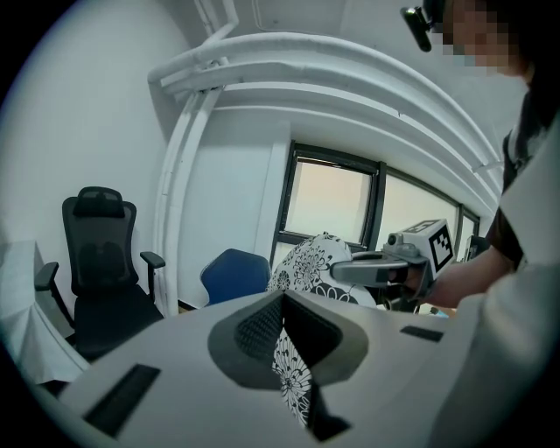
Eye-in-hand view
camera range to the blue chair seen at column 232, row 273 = 71.3 centimeters.
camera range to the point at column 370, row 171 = 105.5 centimeters.
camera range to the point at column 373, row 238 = 105.9 centimeters.
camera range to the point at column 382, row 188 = 103.4 centimeters.
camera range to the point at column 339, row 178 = 116.1 centimeters.
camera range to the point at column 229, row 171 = 91.3 centimeters.
